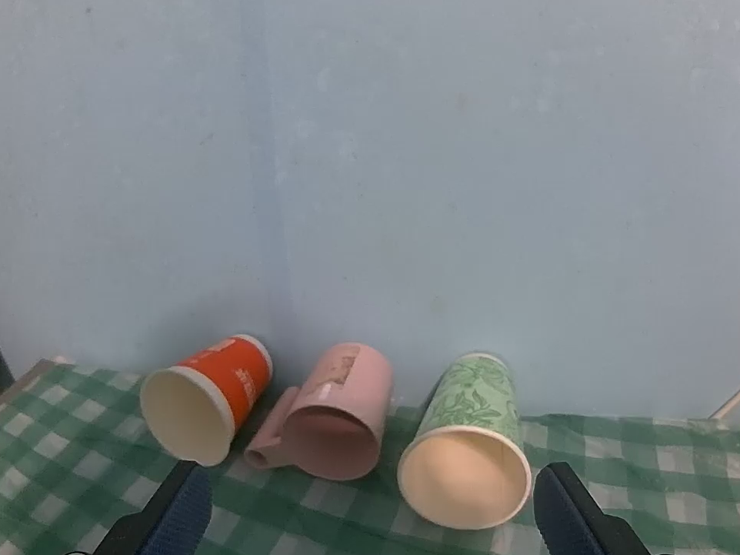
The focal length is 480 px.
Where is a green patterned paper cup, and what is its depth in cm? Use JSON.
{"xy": [466, 453], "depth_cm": 36.0}
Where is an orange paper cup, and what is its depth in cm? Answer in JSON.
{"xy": [205, 396], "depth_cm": 33.8}
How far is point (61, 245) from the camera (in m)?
0.432
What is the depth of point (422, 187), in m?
0.336
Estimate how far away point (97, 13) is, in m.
0.297
